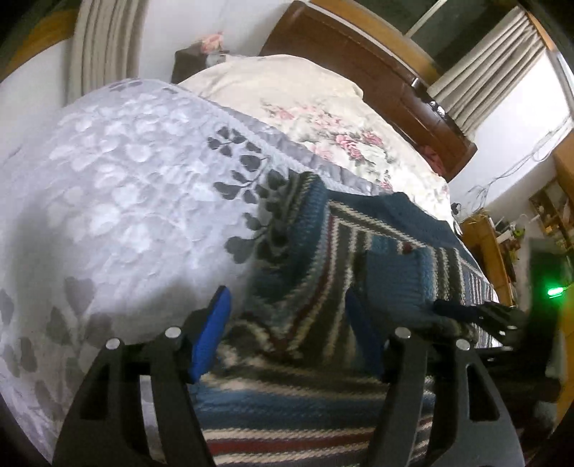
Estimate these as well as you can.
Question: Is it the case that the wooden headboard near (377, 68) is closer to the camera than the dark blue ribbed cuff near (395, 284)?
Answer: No

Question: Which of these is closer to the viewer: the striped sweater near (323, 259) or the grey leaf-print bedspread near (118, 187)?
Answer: grey leaf-print bedspread

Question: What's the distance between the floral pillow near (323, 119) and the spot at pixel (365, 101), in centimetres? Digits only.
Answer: 75.1

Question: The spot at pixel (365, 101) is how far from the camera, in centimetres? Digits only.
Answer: 129.0

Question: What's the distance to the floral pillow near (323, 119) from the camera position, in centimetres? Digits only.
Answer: 84.3

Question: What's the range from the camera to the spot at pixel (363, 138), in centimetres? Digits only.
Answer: 92.1

